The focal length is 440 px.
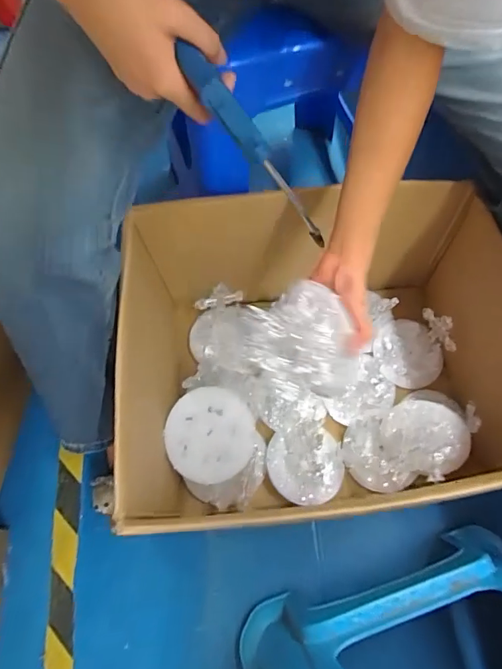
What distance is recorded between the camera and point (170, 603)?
72.4cm

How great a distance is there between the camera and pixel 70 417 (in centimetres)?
61.8

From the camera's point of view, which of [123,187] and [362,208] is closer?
[362,208]

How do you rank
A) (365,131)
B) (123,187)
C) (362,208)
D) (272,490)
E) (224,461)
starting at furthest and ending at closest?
1. (272,490)
2. (224,461)
3. (123,187)
4. (362,208)
5. (365,131)

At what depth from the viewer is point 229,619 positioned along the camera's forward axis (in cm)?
70.1

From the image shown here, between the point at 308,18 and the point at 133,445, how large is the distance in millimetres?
509

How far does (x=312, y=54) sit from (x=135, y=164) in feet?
0.811

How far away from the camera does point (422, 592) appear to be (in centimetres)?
52.4

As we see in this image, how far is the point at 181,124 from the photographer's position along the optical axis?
1.851 ft

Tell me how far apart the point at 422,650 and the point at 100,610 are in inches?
18.60

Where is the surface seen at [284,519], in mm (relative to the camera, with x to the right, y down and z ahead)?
(39, 189, 480)

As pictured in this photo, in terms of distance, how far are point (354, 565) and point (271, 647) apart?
0.169m

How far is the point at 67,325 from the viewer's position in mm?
507

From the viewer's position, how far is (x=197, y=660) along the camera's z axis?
0.691 meters

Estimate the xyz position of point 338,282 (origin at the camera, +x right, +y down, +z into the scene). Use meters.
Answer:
(0.095, -0.057, 0.463)

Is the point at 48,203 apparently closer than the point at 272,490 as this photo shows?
Yes

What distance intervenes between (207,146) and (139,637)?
2.343 feet

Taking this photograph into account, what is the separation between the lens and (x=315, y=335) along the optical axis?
472mm

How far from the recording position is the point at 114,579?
74.7cm

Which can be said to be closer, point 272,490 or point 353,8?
point 353,8

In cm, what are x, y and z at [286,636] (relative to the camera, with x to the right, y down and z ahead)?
(5.0, 37.0, 58.5)

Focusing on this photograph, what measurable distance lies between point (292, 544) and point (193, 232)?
0.503m

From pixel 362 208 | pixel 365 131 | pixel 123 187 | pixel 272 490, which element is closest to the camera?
pixel 365 131
